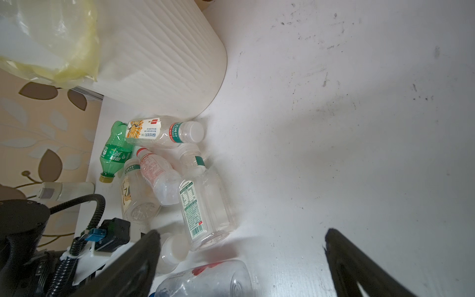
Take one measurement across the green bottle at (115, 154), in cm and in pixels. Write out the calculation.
Physical span ≈ 15.8 cm
Endpoints: (104, 182), (127, 126)
Apparent span = sqrt((127 - 104)^2 + (182 - 126)^2) = 61 px
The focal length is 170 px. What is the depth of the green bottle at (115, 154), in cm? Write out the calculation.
Distance = focal length * physical span / apparent span = 170 * 15.8 / 61 = 44.0 cm
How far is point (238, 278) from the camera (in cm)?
21.0
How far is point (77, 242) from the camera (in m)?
0.230
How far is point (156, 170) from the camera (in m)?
0.314
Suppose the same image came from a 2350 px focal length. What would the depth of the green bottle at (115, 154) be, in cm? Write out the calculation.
Distance = focal length * physical span / apparent span = 2350 * 15.8 / 61 = 608.7 cm
